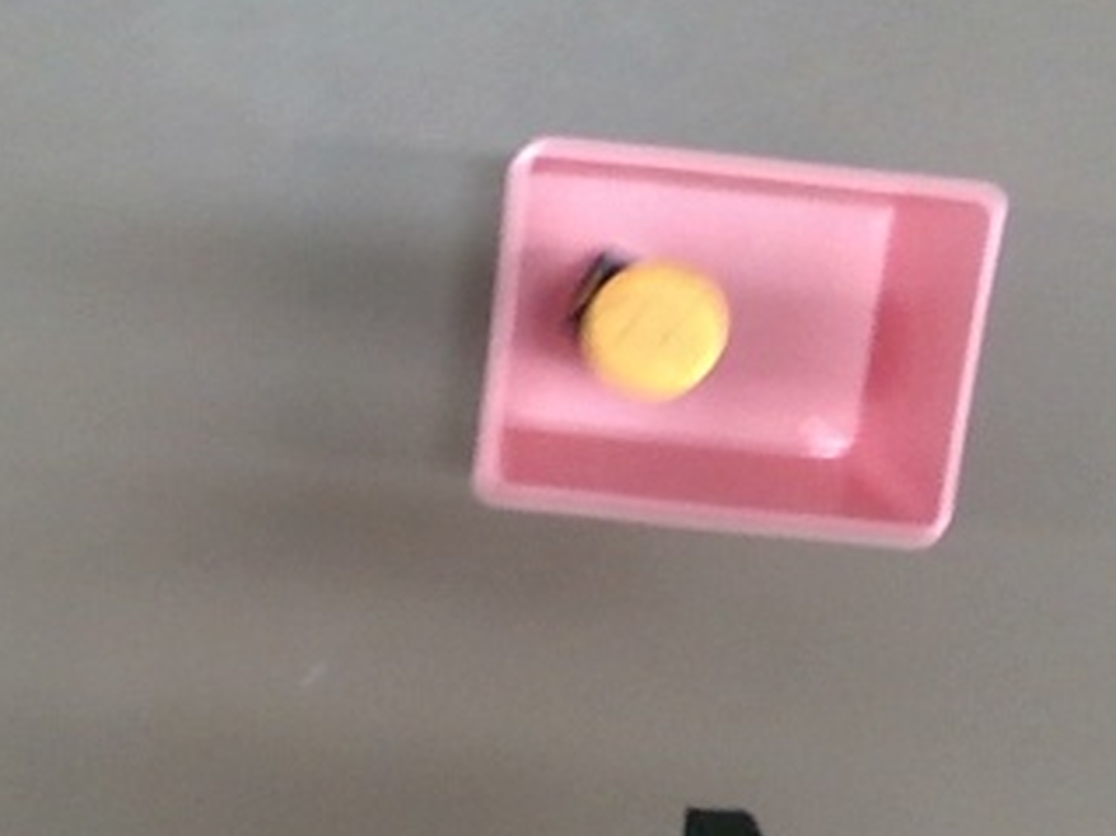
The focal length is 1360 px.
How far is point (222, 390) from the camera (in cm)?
48.3
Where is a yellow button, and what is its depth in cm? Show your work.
Location: (652, 327)
Endpoints: (623, 391), (685, 265)
Size in pixels = √((685 − 623)² + (391 − 265)²) = 140 px
Physical size ≈ 4.1 cm
Distance from the camera = focal length × physical size ÷ size in pixels = 1360 × 4.1 ÷ 140 = 39.8 cm
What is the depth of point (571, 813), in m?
0.507
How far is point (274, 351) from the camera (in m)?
0.480
